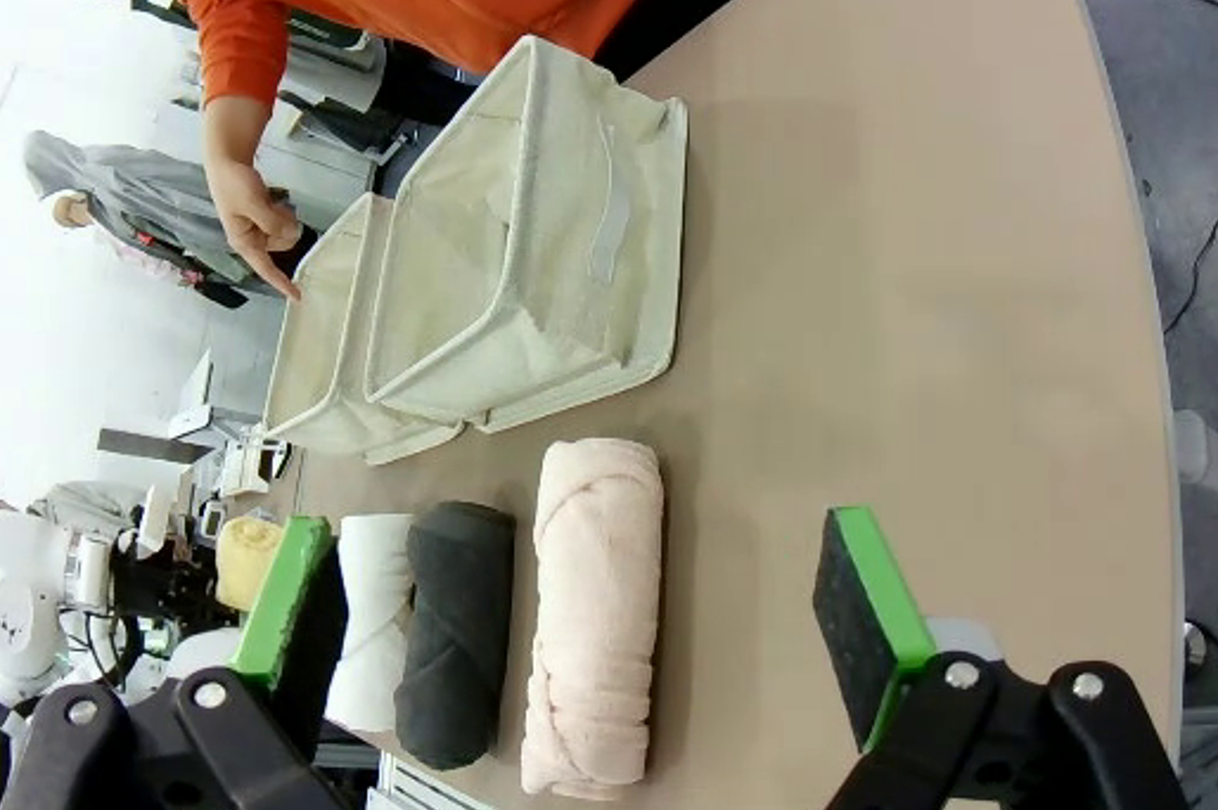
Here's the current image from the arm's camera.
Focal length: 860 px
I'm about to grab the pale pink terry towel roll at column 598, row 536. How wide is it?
70 mm

